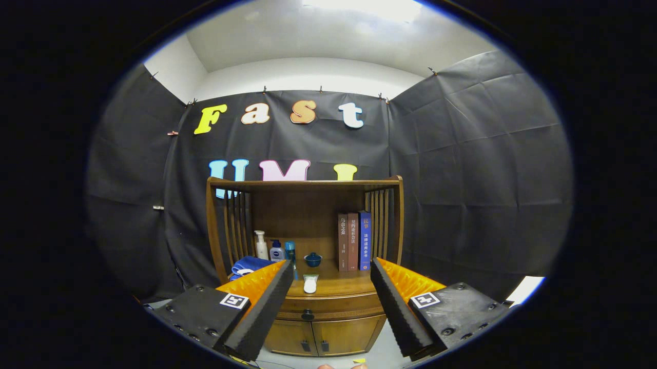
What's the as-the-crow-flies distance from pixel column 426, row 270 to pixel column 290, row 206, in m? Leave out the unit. 0.917
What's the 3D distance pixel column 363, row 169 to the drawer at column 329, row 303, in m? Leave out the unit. 0.976
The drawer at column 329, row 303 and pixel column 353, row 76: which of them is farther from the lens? pixel column 353, row 76
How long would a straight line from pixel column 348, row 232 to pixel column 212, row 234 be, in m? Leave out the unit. 0.447
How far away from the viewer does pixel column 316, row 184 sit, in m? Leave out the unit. 0.422
